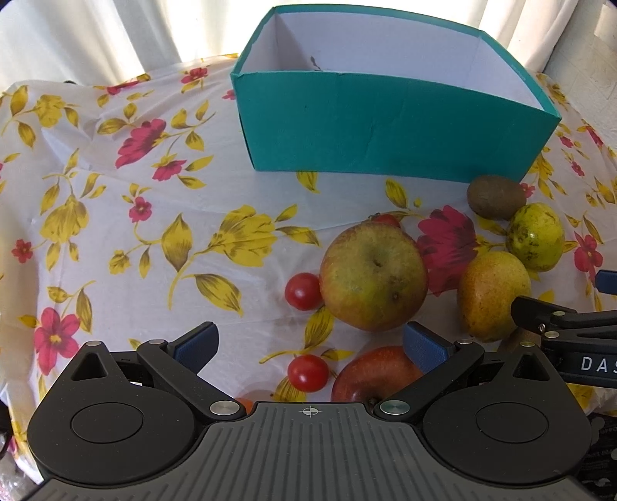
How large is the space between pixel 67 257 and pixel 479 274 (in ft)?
1.272

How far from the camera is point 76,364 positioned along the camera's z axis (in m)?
0.065

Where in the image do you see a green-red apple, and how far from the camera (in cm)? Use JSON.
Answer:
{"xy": [372, 276], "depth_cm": 15.9}

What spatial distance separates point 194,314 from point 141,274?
6.9 centimetres

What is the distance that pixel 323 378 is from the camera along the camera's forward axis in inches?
6.85

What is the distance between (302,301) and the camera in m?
0.199

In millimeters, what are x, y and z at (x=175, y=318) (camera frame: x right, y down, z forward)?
(-106, 51, 209)

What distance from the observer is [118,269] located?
0.229 m

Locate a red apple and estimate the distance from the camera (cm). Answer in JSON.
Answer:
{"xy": [376, 376], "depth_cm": 14.2}

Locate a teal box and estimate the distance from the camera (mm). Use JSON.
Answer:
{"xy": [385, 135], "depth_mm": 214}

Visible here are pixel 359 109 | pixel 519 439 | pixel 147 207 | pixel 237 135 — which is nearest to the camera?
pixel 519 439

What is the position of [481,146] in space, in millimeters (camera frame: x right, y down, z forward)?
(152, -95, 207)

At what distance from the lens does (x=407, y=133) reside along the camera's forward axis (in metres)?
0.210

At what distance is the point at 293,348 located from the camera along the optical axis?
0.198 meters

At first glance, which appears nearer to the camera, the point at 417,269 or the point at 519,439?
the point at 519,439

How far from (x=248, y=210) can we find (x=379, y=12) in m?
0.299

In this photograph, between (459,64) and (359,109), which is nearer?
(359,109)

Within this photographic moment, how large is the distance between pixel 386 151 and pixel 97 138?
0.365 metres

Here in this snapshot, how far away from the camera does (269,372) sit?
0.625 feet

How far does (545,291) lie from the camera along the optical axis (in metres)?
0.203
